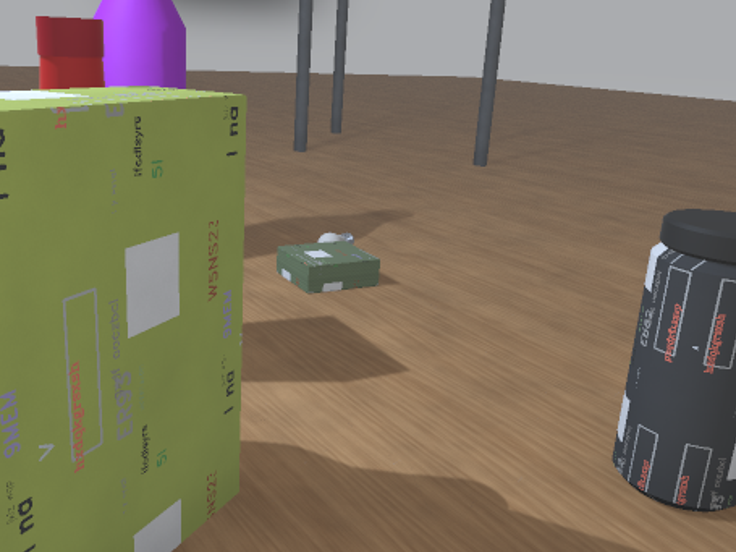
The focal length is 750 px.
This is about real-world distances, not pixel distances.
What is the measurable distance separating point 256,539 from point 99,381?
0.416ft

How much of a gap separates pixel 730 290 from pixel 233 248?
9.22 inches

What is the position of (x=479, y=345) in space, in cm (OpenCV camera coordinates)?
(8.9, 5.6, 61.1)

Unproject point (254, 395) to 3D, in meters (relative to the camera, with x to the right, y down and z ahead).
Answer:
(-0.075, 0.079, 0.496)

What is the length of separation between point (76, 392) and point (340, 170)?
3.799 ft

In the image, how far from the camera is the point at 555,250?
0.926 m

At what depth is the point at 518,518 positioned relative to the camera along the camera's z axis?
0.388 m

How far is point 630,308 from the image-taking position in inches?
28.73

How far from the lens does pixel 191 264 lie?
31.3 cm

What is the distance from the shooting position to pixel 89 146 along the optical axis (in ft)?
0.812

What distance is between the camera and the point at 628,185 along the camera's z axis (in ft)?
4.684

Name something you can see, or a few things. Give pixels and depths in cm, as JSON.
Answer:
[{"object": "jar", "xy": [707, 356], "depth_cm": 37.9}, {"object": "box", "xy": [28, 348], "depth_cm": 23.8}]

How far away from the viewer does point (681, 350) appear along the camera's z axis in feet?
1.264

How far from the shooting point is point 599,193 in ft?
4.350

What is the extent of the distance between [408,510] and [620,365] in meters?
0.275
